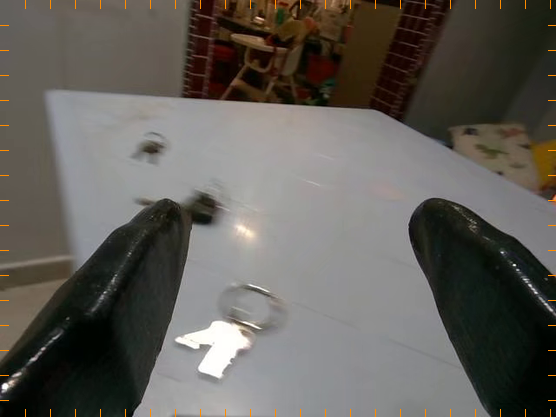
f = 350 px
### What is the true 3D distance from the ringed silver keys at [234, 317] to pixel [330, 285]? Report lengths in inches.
It comes to 3.8 inches.

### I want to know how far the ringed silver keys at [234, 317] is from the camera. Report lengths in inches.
Close to 10.2 inches.

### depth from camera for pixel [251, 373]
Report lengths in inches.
Roughly 8.8 inches.

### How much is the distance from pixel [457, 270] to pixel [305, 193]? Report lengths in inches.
That's roughly 14.9 inches.

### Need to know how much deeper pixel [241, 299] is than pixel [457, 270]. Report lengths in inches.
Roughly 7.7 inches.

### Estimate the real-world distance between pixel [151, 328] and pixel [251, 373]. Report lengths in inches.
roughly 6.7 inches

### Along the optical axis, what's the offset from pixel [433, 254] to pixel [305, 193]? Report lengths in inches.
Roughly 14.4 inches farther from the camera.

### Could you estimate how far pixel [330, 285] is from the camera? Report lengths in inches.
Maybe 12.4 inches.

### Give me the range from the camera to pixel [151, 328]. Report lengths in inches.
Looks like 2.9 inches.

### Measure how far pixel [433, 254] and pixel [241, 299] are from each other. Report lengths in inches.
Somewhere around 8.1 inches.

